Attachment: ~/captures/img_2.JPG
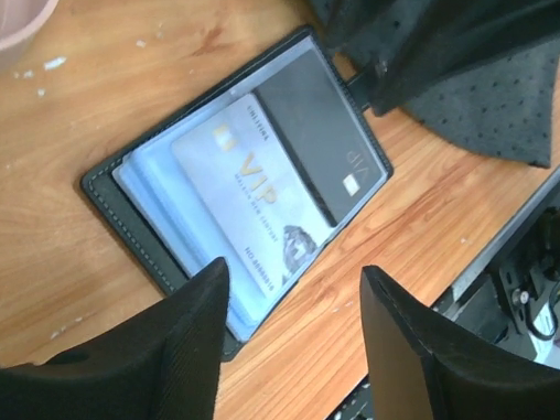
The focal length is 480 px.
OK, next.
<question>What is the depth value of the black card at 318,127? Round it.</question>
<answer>Its depth is about 26 cm.</answer>
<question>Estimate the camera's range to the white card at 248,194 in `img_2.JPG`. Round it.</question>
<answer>I'd estimate 23 cm.</answer>
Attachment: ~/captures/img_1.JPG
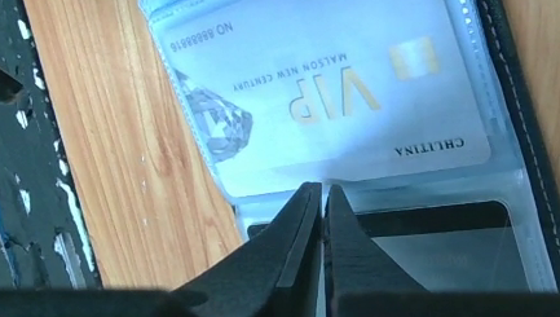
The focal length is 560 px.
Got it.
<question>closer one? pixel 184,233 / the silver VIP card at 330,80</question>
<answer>The silver VIP card at 330,80 is the nearer one.</answer>
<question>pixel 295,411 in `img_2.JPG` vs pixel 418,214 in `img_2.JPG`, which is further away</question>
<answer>My answer is pixel 418,214 in `img_2.JPG`.</answer>
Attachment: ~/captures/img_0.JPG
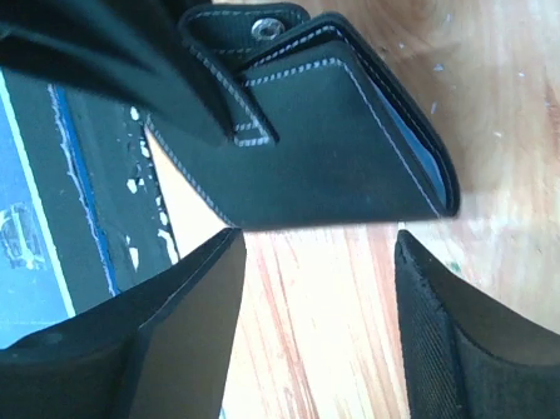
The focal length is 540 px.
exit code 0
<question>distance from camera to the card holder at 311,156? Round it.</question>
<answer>Its depth is about 18 cm.</answer>
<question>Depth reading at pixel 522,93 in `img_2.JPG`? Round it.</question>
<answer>Pixel 522,93 in `img_2.JPG` sits about 39 cm away.</answer>
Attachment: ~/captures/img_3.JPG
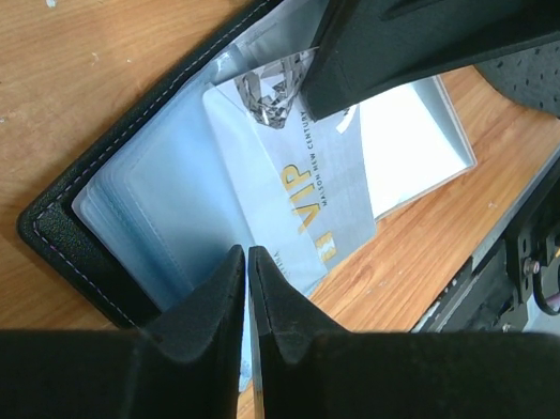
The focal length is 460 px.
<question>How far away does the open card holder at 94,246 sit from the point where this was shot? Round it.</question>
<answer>Its depth is about 12 cm.</answer>
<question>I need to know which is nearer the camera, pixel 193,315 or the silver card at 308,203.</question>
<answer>That would be pixel 193,315.</answer>
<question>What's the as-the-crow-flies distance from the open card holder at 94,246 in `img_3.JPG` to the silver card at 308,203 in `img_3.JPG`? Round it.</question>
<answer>~8 cm</answer>
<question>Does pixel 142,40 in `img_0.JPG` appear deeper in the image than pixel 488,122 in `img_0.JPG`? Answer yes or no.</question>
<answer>no</answer>
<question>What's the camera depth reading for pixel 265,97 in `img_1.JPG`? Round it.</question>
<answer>Maybe 15 cm.</answer>
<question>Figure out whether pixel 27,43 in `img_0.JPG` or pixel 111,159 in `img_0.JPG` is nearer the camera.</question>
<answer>Pretty sure it's pixel 27,43 in `img_0.JPG`.</answer>
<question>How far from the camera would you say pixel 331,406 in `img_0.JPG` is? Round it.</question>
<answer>That's 26 cm.</answer>
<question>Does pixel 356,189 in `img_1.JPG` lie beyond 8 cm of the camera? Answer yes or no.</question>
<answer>yes</answer>
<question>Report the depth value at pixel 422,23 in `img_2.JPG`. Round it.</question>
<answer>Its depth is about 16 cm.</answer>
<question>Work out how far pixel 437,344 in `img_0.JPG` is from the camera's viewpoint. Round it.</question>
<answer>8 cm, roughly.</answer>
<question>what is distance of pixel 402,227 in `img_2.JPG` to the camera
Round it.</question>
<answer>Roughly 31 cm from the viewpoint.</answer>
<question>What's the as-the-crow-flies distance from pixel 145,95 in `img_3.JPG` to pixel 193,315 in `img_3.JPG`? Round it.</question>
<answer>Looks like 7 cm.</answer>
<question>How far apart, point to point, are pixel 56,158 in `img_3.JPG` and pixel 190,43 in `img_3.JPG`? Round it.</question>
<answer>The distance is about 5 cm.</answer>
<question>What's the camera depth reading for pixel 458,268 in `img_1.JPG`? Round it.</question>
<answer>That's 14 cm.</answer>
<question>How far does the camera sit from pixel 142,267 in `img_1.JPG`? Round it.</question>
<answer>About 24 cm from the camera.</answer>
